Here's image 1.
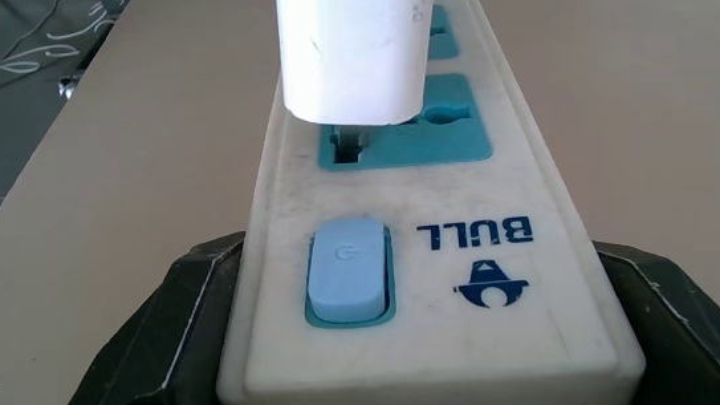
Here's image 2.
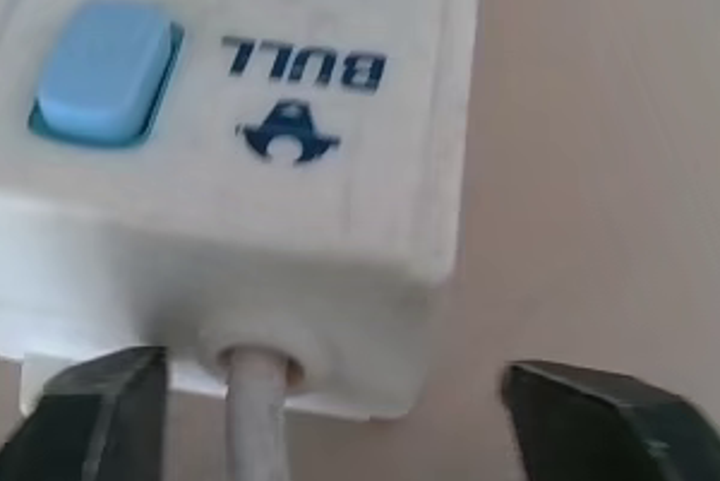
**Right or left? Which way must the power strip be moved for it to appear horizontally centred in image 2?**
right

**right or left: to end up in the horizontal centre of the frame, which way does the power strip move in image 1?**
left

